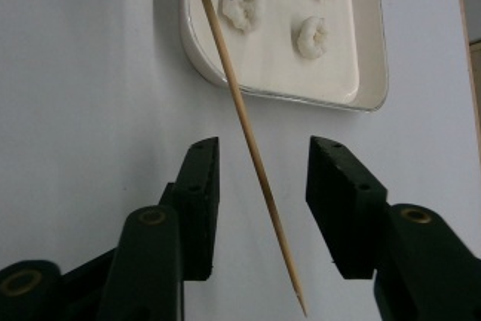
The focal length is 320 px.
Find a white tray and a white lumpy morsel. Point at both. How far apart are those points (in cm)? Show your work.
White tray: at (339, 80), depth ≈ 20.5 cm
White lumpy morsel: at (312, 34), depth ≈ 17.6 cm
Offset in the image plane ≈ 3.1 cm
Depth offset = 20.5 − 17.6 = 2.9 cm
Straight-line distance = √(offset in the image plane² + depth offset²) = √(3.1² + 2.9²) = 4.2 cm
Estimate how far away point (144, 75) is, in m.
0.128
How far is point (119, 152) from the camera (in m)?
0.117
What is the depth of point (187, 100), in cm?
13.8
